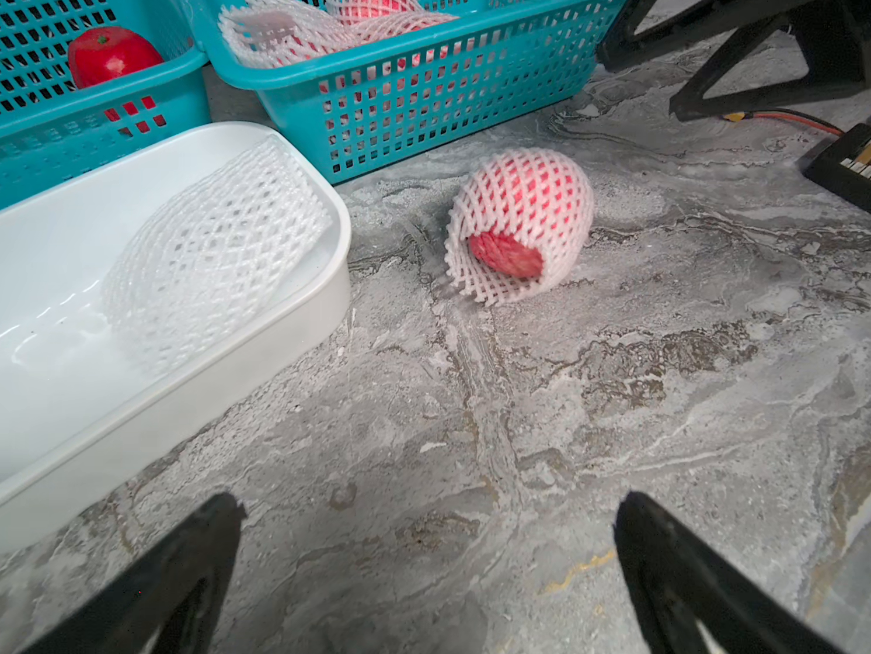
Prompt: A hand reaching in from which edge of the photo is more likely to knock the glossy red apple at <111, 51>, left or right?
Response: Left.

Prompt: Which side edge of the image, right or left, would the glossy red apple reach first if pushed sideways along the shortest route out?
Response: Left.

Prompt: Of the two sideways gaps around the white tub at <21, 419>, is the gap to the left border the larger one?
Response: No.

